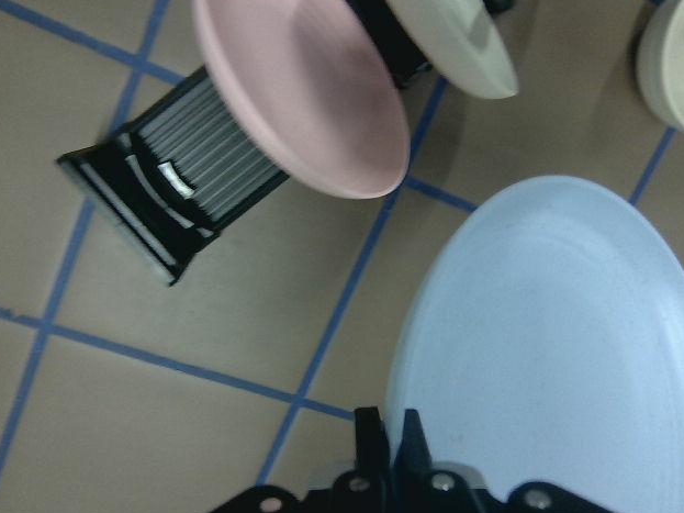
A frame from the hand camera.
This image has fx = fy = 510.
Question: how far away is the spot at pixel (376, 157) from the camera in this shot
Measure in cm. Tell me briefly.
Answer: From the viewpoint of this photo, the spot at pixel (376, 157) is 39.1 centimeters away.

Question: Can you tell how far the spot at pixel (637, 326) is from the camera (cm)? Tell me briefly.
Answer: The spot at pixel (637, 326) lies at roughly 24.3 centimeters from the camera.

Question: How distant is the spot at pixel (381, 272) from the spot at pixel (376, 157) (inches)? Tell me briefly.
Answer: Straight-line distance, the spot at pixel (376, 157) to the spot at pixel (381, 272): 5.4 inches.

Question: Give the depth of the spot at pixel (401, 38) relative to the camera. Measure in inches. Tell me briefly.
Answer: In this image, the depth of the spot at pixel (401, 38) is roughly 16.4 inches.

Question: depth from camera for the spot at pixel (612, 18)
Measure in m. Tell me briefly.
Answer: The depth of the spot at pixel (612, 18) is 0.465 meters.

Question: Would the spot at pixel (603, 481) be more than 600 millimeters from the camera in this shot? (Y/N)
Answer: N

